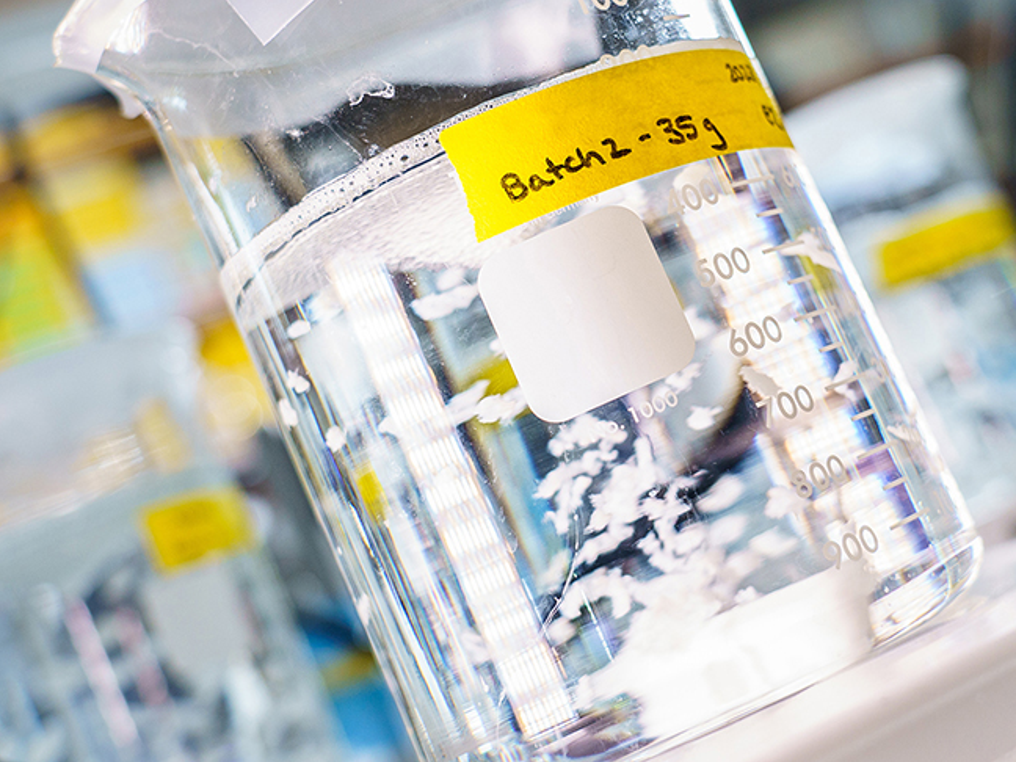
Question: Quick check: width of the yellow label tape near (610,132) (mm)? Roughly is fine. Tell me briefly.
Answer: roughly 20 mm

